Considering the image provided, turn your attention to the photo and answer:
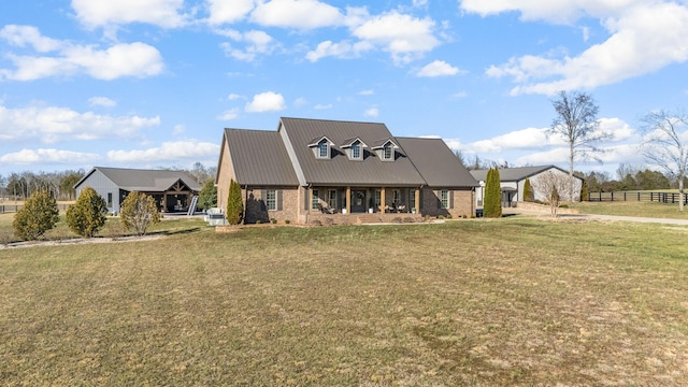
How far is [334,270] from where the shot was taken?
1388 centimetres

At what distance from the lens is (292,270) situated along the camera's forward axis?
14.2 metres

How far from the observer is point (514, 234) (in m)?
21.7

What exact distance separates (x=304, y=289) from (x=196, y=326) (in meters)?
3.31

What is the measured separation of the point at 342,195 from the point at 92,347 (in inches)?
1006

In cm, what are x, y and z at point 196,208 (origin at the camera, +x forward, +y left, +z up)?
(5016, 1580, -155)

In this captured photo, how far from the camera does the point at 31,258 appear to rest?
59.2 feet

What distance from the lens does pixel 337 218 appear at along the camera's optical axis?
101 ft

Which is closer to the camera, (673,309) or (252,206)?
(673,309)

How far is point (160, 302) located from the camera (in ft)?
34.3

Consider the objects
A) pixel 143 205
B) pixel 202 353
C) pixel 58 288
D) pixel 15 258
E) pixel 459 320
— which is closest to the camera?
pixel 202 353

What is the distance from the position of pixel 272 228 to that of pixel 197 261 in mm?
10177

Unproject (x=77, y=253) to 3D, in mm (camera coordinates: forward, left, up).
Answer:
(19219, 10895, -2443)

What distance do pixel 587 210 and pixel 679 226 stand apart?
17.8 metres

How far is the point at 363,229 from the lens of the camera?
2525 cm

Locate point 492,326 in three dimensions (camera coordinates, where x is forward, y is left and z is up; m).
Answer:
(8.20, -2.60, -2.32)

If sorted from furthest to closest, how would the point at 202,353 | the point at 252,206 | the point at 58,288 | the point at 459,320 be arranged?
the point at 252,206 > the point at 58,288 > the point at 459,320 > the point at 202,353

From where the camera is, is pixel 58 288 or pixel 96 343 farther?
pixel 58 288

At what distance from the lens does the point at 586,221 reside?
27469mm

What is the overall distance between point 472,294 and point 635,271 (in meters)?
5.24

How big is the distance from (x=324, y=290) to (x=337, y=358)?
172 inches

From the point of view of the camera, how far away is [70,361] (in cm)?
691

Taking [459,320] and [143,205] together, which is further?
[143,205]
